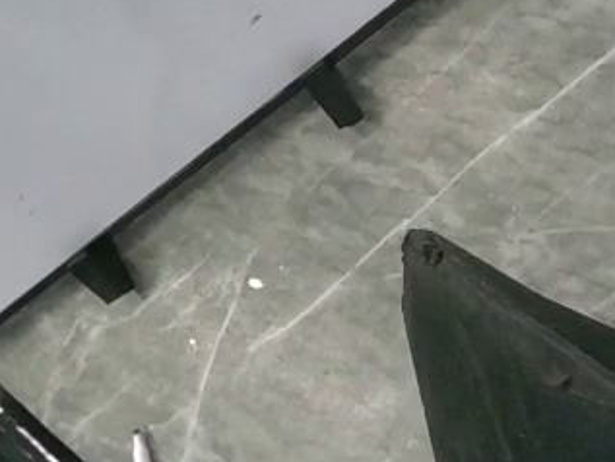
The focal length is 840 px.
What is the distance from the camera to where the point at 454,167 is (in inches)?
14.85

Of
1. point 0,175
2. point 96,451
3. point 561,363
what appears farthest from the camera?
point 96,451

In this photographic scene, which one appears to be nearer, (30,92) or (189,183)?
(30,92)

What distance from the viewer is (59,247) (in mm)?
426

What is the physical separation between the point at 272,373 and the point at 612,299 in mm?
152

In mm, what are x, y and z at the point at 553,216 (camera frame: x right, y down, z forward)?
(98, -7, 362)

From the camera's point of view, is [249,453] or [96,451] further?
[96,451]

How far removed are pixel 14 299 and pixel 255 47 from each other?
0.19 metres

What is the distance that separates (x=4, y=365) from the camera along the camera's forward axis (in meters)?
0.47

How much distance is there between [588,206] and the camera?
35.7 centimetres

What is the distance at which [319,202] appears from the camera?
1.314 feet

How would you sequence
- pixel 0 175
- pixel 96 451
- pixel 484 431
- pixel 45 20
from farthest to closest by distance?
pixel 96 451, pixel 0 175, pixel 45 20, pixel 484 431

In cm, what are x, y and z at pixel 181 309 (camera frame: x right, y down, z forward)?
(-6.5, 3.9, 42.8)

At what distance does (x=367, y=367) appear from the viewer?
392 mm

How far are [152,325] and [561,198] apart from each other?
207 mm

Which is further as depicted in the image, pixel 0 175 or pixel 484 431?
pixel 0 175

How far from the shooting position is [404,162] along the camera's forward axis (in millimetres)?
386

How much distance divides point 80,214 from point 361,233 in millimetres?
141

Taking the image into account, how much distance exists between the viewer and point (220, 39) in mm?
368

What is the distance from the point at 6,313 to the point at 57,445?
0.259 ft

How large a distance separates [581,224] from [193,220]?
180 mm

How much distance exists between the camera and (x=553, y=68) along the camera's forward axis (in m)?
0.36

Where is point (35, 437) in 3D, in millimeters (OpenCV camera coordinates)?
(-152, 115, 465)
